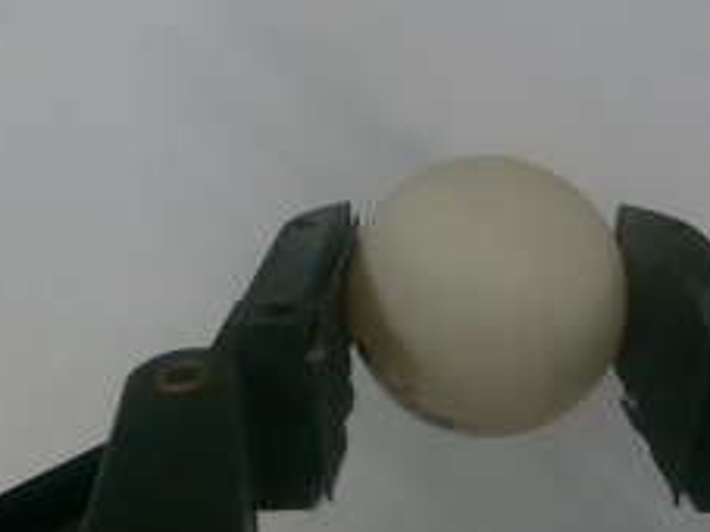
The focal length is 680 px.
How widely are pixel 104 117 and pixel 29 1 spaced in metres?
0.063

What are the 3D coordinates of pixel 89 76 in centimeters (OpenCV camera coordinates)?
(-9.5, -6.8, 25.0)

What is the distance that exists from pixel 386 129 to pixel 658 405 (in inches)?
6.84

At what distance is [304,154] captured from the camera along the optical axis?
9.32 inches

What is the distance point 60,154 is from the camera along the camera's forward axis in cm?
23.8

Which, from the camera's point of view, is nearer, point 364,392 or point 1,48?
point 364,392

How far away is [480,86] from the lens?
247mm

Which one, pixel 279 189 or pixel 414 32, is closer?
pixel 279 189

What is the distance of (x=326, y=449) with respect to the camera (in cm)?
8.3

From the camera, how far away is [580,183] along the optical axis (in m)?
0.232

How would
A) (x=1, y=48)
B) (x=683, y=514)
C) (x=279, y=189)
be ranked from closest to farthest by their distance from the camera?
(x=683, y=514)
(x=279, y=189)
(x=1, y=48)

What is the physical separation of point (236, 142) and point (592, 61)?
138 mm

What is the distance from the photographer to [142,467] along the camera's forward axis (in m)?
0.062

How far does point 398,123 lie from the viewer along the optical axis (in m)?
0.241

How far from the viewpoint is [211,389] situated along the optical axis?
7.1cm

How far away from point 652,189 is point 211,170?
153 mm

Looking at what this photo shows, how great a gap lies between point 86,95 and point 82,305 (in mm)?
79

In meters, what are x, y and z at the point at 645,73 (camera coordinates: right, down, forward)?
(0.112, -0.074, 0.249)

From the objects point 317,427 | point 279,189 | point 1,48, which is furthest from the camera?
point 1,48

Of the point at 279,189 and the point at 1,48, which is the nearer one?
the point at 279,189

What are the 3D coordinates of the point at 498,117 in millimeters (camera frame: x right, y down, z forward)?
(53, -54, 242)

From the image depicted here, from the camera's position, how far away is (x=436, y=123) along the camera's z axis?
0.241 m
